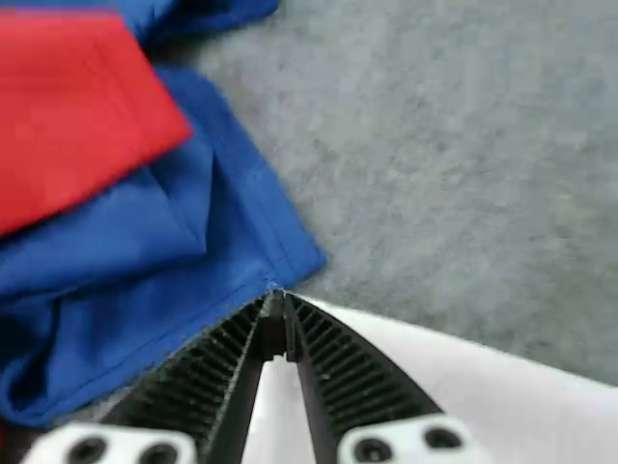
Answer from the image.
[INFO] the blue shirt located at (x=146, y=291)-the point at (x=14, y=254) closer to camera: The point at (x=14, y=254).
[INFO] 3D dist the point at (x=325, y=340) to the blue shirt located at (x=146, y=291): 7.9 cm.
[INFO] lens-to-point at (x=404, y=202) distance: 17.0 cm.
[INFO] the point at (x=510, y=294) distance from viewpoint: 15.6 cm.
